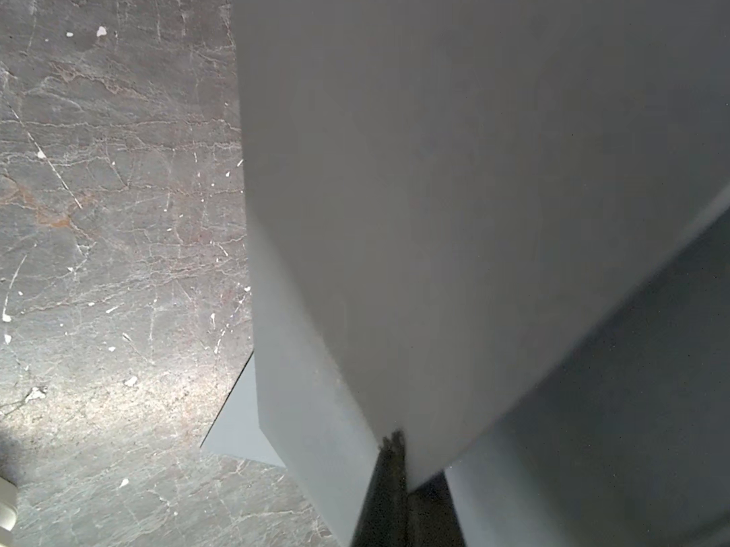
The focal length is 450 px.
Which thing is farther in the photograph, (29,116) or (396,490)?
(29,116)

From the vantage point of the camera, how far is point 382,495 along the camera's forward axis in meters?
0.082

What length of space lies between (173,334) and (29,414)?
90mm

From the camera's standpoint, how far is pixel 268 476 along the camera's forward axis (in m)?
0.434

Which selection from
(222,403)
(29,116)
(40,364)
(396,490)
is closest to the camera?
(396,490)

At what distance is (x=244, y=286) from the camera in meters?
0.373

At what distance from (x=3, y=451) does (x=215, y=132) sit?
0.230 m

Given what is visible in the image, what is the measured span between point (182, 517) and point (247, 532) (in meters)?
0.065

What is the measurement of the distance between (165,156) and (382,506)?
29.8 centimetres

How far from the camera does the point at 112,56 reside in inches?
11.26

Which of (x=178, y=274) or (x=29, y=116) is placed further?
(x=178, y=274)

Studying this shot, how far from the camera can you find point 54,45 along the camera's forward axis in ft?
0.889

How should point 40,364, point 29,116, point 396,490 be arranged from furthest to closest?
point 40,364 > point 29,116 > point 396,490

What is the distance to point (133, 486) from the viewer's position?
14.58 inches

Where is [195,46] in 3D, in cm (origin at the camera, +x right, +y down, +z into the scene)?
(-11.5, -14.7, 30.7)

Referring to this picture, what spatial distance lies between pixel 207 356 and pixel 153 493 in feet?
0.338

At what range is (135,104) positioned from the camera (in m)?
0.300

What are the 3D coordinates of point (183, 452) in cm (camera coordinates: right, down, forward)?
(-13.8, 12.7, 38.4)

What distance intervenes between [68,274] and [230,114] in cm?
14.3

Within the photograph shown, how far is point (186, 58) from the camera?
30.7cm

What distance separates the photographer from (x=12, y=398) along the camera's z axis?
1.028 ft

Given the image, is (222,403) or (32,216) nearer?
(32,216)

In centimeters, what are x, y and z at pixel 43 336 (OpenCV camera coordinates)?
(-20.0, 3.5, 31.2)
